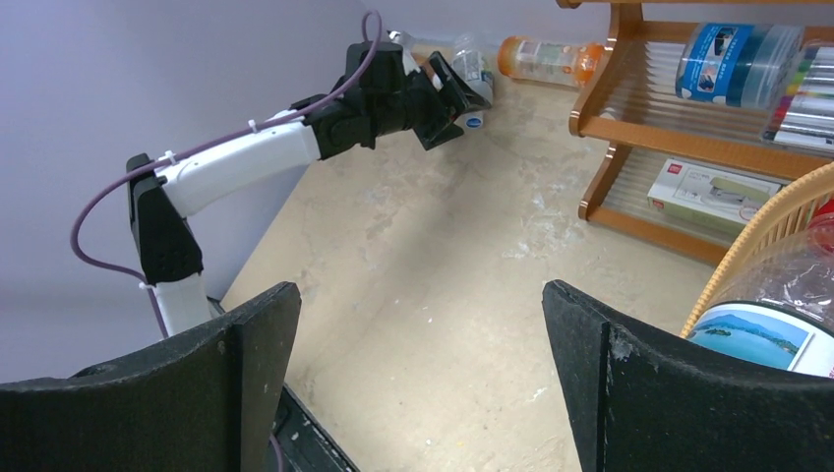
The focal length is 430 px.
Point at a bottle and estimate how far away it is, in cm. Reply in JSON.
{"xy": [543, 61], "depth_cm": 64.3}
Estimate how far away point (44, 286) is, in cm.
71.8
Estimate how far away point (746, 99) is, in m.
0.344
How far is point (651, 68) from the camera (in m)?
0.439
